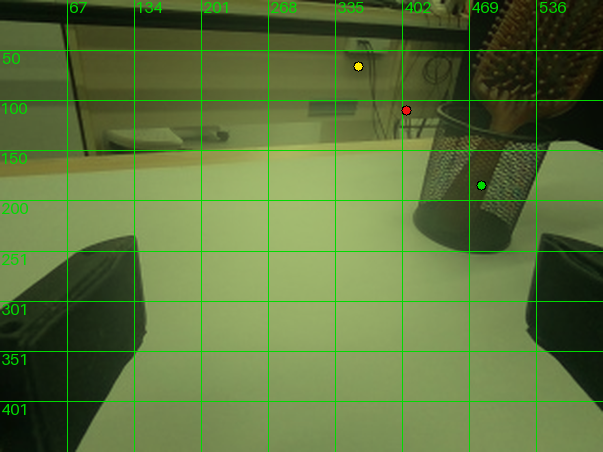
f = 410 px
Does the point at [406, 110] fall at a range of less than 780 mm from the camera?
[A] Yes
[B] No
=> [B] No
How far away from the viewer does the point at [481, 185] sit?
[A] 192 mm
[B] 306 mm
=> [B] 306 mm
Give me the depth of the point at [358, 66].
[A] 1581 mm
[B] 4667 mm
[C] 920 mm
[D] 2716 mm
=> [A] 1581 mm
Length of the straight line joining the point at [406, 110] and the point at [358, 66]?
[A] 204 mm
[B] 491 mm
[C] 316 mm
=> [C] 316 mm
